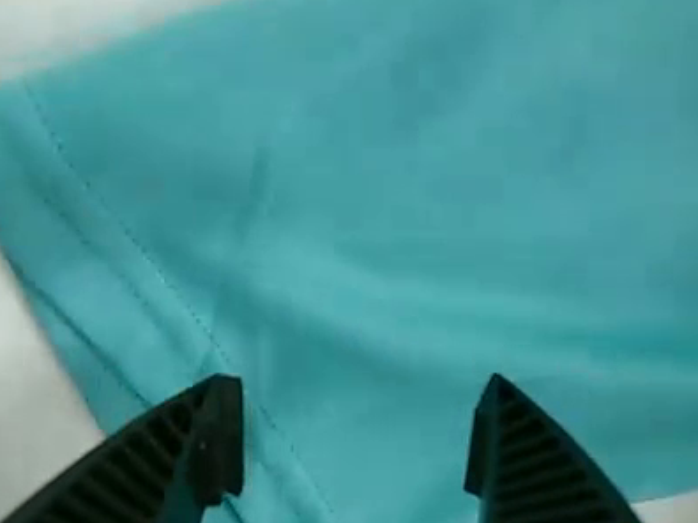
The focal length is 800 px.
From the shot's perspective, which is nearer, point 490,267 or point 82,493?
point 82,493

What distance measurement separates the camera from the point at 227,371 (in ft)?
0.58

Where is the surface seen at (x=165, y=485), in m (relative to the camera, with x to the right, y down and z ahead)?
(-0.024, 0.029, 0.102)

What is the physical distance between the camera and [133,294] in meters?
0.17

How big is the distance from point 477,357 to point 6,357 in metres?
0.11

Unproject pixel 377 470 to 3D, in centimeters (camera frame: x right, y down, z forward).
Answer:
(0.7, 5.3, 20.0)

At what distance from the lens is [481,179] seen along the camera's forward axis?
0.16m

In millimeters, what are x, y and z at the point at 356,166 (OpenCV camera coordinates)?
(1, -19, 159)

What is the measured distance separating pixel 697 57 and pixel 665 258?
4.3 centimetres

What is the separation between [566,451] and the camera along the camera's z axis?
0.11 m

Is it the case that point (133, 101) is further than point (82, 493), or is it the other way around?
point (133, 101)

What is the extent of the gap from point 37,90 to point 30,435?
0.08 meters

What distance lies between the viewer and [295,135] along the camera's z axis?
153mm

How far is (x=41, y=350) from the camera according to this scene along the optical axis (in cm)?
17.0

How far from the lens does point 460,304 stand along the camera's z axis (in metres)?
0.18

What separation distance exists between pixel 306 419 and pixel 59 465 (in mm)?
61

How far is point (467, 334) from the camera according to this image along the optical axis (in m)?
0.18

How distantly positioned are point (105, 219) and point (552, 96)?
0.09m

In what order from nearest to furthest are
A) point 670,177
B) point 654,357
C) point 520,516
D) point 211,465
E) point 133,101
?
point 520,516 < point 211,465 < point 133,101 < point 670,177 < point 654,357

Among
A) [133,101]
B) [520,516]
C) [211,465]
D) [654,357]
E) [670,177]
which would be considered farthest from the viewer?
[654,357]

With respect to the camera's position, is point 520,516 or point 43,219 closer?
point 520,516

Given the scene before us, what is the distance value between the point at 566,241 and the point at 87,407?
0.370ft

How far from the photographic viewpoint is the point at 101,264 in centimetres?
16.1
